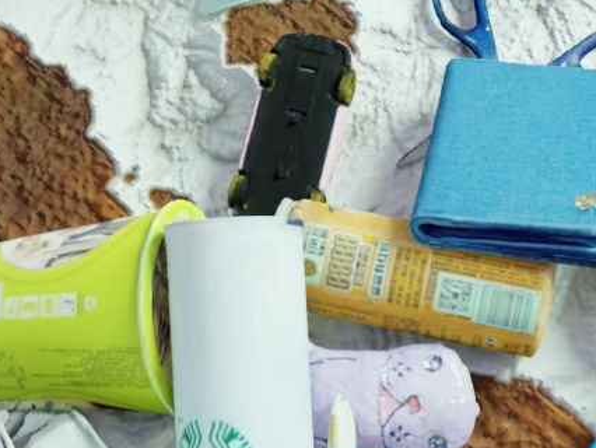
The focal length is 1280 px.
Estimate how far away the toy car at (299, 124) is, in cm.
71.9
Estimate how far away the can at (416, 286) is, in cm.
66.5
